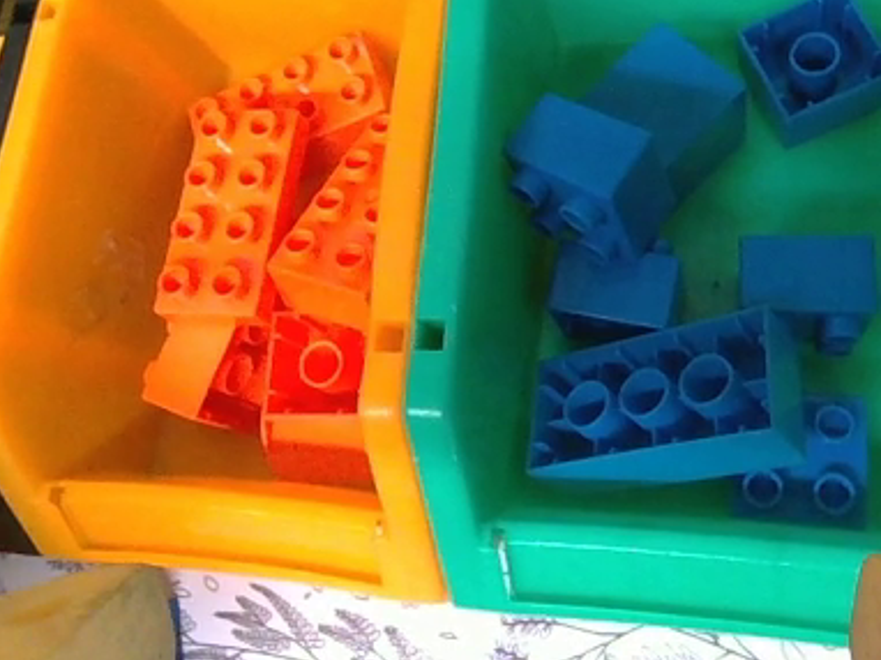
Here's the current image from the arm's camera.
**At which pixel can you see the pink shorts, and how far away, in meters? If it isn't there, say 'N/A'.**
N/A

**Locate a green bin with one point. If it isn't there, say 'N/A'.**
[725, 559]

**Is the orange-yellow bin seen at [79, 167] located on the left relative to the gripper in this image? True or false? If it isn't there, say 'N/A'.**
true

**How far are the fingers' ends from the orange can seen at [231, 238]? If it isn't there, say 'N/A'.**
N/A

